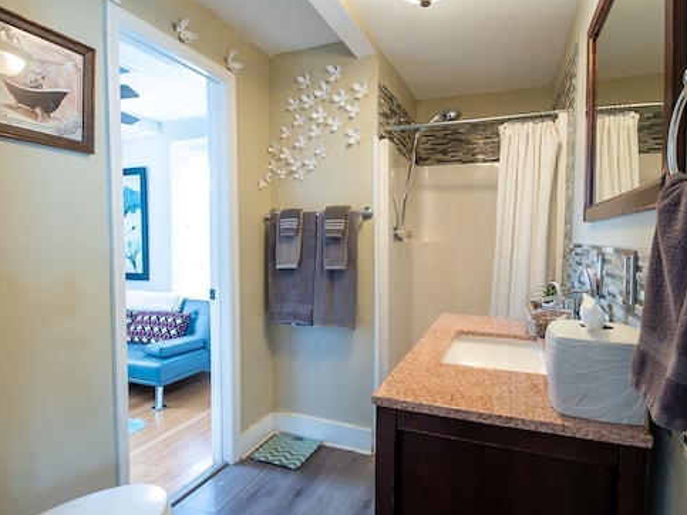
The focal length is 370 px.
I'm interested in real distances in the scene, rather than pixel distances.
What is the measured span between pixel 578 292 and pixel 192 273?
3522mm

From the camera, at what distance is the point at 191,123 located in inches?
147

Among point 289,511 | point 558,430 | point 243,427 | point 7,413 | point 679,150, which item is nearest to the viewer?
point 679,150

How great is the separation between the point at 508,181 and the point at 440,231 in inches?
32.3

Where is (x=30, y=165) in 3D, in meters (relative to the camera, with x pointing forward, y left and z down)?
(1.27, 1.03, -0.30)

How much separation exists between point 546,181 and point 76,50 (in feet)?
7.57

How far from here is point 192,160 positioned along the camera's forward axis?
3821mm

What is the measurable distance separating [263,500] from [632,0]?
8.03ft

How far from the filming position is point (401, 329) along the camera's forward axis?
8.75ft

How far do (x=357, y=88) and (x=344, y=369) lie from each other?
1729mm

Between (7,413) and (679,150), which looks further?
(7,413)

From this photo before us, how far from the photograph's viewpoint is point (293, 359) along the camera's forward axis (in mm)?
2476

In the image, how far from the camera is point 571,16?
1.82 m

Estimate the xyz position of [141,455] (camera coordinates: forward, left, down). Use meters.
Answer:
(2.33, 1.23, 1.22)

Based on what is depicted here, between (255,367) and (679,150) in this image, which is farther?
(255,367)

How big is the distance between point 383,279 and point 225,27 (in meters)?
1.68

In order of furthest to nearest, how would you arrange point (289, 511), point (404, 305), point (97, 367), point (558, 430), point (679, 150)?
point (404, 305) > point (289, 511) > point (97, 367) > point (558, 430) > point (679, 150)

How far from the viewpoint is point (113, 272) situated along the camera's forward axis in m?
1.52

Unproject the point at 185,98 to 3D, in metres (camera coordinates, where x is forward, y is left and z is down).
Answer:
(3.20, 1.33, -1.35)

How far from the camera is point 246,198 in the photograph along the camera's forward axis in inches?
89.0

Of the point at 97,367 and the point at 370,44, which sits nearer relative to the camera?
the point at 97,367

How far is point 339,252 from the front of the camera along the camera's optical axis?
2.19 m

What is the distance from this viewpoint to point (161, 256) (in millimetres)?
3948
